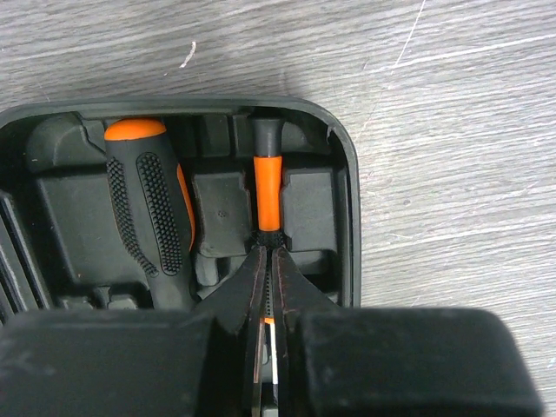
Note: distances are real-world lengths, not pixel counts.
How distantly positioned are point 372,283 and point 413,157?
7.3cm

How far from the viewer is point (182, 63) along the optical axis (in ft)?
0.464

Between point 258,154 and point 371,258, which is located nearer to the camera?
point 258,154

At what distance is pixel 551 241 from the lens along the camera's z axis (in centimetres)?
18.5

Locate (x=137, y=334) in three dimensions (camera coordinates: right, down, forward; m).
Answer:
(-0.013, 0.012, 0.032)

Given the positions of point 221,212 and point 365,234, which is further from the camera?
point 365,234

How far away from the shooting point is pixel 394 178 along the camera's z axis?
16.6cm

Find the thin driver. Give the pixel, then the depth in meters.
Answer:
(268, 188), 0.139 meters

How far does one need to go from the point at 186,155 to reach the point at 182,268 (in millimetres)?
49

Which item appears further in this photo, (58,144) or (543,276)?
(543,276)

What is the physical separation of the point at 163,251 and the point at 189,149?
0.045 m

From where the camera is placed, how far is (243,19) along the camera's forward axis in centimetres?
13.6

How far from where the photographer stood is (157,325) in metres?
0.033

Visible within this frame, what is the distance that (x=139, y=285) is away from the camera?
0.542ft

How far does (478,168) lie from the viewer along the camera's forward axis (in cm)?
16.6

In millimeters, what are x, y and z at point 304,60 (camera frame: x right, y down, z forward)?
(13, -64, 143)

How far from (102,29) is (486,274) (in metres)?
0.225

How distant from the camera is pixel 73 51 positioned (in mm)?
138
